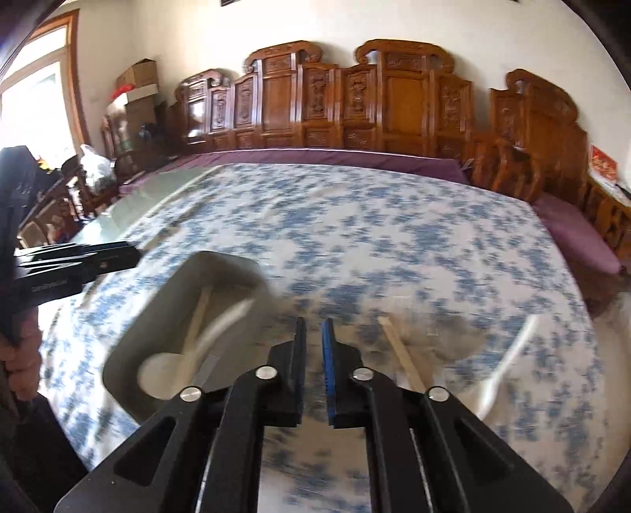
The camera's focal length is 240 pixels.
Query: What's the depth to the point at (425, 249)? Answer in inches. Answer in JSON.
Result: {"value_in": 13.5}
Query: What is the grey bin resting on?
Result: The grey bin is on the table with the patterned cover.
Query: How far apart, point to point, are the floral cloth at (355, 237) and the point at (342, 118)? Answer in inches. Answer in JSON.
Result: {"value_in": 40.8}
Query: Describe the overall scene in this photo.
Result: A table with a blue and white patterned cover stands in front of carved wooden bench seating with purple cushions. On the table are a grey bin and some long-handled utensils, with dark gripper jaws reaching in from the bottom. A window and some stacked boxes are at the left, and part of another black gripper and a hand show at the left edge.
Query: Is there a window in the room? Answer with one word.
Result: Yes
